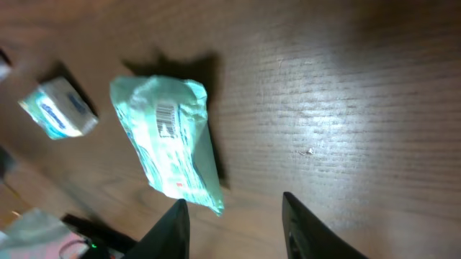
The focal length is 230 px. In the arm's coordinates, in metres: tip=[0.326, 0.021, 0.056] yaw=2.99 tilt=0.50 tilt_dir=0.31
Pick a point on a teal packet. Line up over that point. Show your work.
Teal packet: at (159, 103)
Where the gripper would land: (278, 124)
Offset right in the image ≈ -0.063 m
Offset up in the image ≈ 0.015 m
Image right, in the arm's axes = (cos(yaw), sin(yaw)) = (cos(2.99), sin(2.99)) = (-0.989, 0.151)
Image up, in the arm's axes = (-sin(yaw), cos(yaw)) = (-0.151, -0.989)
Move = offset right × image right + offset up × image up = -0.063 × (-0.989, 0.151) + 0.015 × (-0.151, -0.989) = (0.060, -0.024) m
Goal = tip + move = (0.326, 0.021) + (0.060, -0.024) = (0.386, -0.003) m
Distance to move = √(0.060² + (-0.024)²) = 0.065 m
Lined up before the move (within 0.02 m)? 0.065 ≥ 0.02, so no
